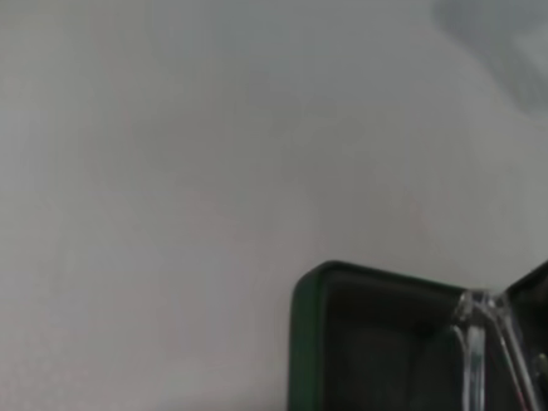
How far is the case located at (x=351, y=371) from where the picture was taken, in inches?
8.8 in
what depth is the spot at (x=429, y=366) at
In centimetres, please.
23.5 cm
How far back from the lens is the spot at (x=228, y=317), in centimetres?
21.8 cm
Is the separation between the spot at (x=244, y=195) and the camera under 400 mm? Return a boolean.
true
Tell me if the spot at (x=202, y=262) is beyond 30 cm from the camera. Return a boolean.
false
